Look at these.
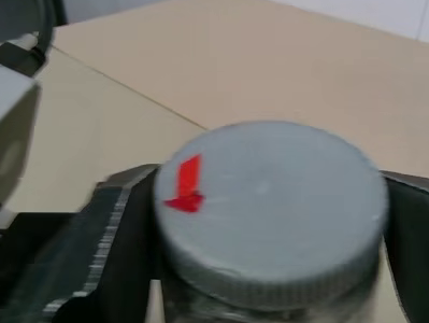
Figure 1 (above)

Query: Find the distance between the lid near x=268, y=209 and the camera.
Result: Approximately 0.081 m
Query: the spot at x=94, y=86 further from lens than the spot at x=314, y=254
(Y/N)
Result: Y
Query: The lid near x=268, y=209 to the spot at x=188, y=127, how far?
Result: Approximately 0.323 m
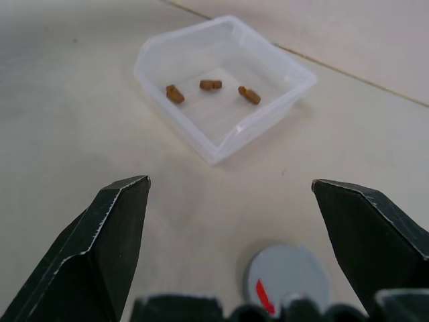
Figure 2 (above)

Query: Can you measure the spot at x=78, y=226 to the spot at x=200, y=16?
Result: Approximately 0.336 m
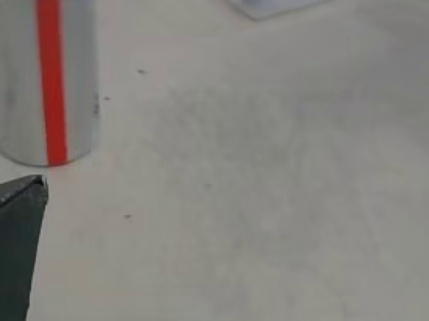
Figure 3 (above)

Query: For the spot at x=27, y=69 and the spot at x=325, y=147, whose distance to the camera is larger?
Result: The spot at x=325, y=147
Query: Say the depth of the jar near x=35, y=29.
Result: Approximately 0.240 m
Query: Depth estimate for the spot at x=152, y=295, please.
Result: Approximately 0.244 m
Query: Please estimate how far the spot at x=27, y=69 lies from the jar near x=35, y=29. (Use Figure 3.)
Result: Approximately 0.019 m
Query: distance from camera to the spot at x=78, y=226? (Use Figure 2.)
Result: Approximately 0.063 m
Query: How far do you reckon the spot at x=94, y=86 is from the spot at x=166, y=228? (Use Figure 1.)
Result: Approximately 0.427 m
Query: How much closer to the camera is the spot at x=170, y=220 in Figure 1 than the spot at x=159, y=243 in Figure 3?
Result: 0.184 m
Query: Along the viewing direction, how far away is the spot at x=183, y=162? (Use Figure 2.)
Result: Approximately 0.213 m
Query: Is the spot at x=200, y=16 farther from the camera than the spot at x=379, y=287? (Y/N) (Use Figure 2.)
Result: Y
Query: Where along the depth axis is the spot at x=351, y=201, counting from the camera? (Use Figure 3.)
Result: Approximately 0.293 m
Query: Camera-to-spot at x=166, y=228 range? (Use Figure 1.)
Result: Approximately 0.079 m
